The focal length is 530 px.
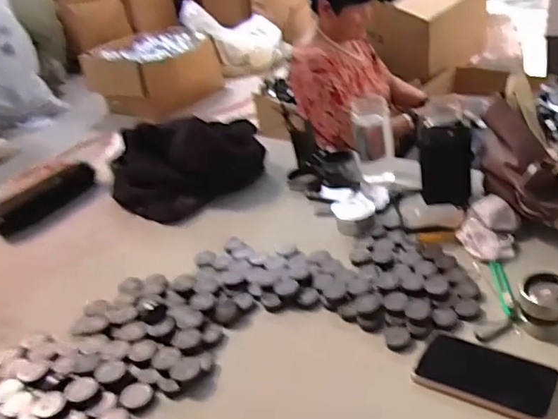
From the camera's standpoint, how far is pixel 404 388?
606 millimetres

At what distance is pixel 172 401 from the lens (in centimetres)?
68.2

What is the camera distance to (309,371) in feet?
2.187

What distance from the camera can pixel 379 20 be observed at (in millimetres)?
2315

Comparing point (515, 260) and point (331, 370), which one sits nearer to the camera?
point (331, 370)

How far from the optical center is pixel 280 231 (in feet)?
3.066

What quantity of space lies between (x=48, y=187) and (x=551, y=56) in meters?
2.171

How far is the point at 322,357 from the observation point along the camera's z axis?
2.226 ft

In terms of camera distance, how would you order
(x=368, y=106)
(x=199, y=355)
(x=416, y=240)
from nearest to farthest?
(x=199, y=355), (x=416, y=240), (x=368, y=106)

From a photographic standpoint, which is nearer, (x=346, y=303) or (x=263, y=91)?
(x=346, y=303)

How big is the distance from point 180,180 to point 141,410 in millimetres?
496

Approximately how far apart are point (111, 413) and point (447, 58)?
81.12 inches

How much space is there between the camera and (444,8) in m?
2.063

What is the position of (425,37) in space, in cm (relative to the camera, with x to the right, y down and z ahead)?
(60.6, -71.7, 211.6)

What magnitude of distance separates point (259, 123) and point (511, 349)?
2.028 meters

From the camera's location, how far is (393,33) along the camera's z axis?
7.580 ft

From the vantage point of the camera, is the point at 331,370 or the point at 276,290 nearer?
the point at 331,370

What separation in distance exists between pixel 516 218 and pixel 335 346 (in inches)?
13.72

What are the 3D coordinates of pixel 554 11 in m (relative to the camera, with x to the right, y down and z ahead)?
(1.255, -0.915, 2.200)

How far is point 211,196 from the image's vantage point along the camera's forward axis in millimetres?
1061

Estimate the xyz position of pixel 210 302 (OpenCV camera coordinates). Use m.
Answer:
(-0.090, 0.131, 0.791)

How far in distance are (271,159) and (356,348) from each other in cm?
53.9

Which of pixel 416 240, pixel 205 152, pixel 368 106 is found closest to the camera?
pixel 416 240
